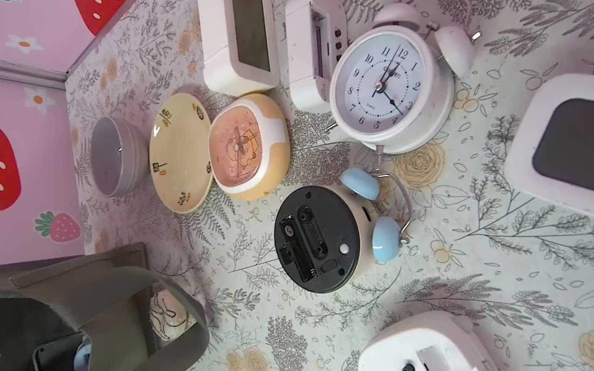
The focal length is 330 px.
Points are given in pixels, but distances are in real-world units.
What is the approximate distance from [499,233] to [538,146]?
69 millimetres

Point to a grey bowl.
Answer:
(112, 156)

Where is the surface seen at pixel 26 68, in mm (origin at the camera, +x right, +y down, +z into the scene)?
(-607, -243, 712)

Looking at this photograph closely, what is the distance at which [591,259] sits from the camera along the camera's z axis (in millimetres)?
221

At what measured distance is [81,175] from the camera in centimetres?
69.7

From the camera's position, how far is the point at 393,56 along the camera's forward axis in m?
0.251

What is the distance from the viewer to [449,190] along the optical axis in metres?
0.269

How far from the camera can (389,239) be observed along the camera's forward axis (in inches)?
10.25

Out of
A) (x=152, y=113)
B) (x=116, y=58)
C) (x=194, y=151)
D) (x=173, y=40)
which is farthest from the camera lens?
(x=116, y=58)

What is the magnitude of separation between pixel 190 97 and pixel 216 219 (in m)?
0.153

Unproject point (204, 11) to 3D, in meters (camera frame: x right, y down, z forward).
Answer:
(-0.093, -0.158, 0.332)

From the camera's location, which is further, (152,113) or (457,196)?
(152,113)

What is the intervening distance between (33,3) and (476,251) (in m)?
0.738

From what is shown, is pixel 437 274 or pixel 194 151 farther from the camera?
pixel 194 151

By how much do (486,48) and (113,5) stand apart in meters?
0.619

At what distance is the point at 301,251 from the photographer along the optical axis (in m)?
0.294

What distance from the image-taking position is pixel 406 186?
28.8 centimetres

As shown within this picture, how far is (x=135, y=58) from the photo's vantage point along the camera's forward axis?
1.790 ft
